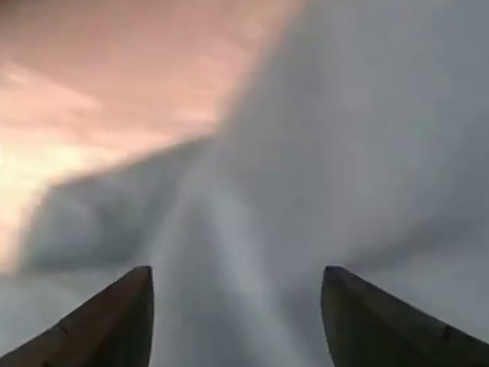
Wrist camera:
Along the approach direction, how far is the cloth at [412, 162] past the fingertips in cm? 7.8 centimeters from the fingertips.
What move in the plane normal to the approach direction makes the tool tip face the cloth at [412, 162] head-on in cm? Needs 7.6 centimeters right and 1.2 centimeters up to point at the cloth at [412, 162].
